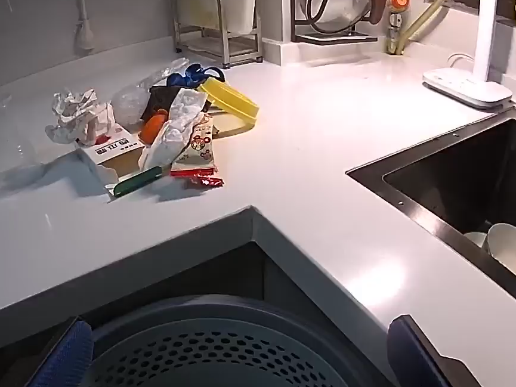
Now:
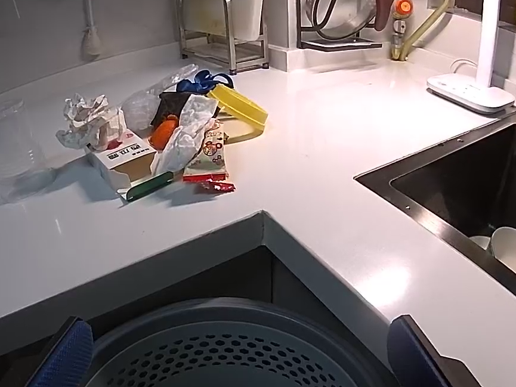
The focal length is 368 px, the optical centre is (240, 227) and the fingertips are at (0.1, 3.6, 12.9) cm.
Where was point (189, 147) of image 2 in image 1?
[177, 142]
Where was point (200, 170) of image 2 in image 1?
[188, 165]
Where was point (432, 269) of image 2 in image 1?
[426, 266]
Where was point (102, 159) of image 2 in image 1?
[91, 154]
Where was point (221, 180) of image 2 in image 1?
[209, 175]
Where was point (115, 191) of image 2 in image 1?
[103, 186]
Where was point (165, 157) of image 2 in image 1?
[153, 151]
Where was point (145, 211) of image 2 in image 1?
[133, 206]
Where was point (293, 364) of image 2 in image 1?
[283, 362]
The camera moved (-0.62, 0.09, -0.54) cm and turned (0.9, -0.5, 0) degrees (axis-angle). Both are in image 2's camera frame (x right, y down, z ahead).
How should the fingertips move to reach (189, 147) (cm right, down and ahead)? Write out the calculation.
In image 1: (177, 142)
Lens distortion: small
With the camera's turn undone = (177, 142) rotated by (-0.9, 0.5, 0) degrees = (181, 148)
Disparity in x = 181 - 189 = -8 px, too small to triangulate
Estimated depth: about 30.3 cm
Right of the camera = (x - centre x) * depth / focal length = (189 - 240) * 30.3 / 368 = -4.2 cm
Down from the camera = (y - centre y) * depth / focal length = (147 - 227) * 30.3 / 368 = -6.6 cm
Offset = (right, down, depth) - fingertips = (-4.2, -6.6, 30.3) - (0.1, 3.6, 12.9) = (-4.3, -10.2, 17.4) cm
Would the fingertips close on that exact spot? no
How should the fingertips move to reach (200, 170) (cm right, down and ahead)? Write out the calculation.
In image 1: (188, 165)
Lens distortion: small
With the camera's turn undone = (188, 165) rotated by (-0.9, 0.5, 0) degrees = (191, 171)
Disparity in x = 191 - 200 = -9 px, too small to triangulate
Estimated depth: about 30.8 cm
Right of the camera = (x - centre x) * depth / focal length = (200 - 240) * 30.8 / 368 = -3.3 cm
Down from the camera = (y - centre y) * depth / focal length = (170 - 227) * 30.8 / 368 = -4.8 cm
Offset = (right, down, depth) - fingertips = (-3.3, -4.8, 30.8) - (0.1, 3.6, 12.9) = (-3.4, -8.4, 17.9) cm
Would the fingertips close on that exact spot? no
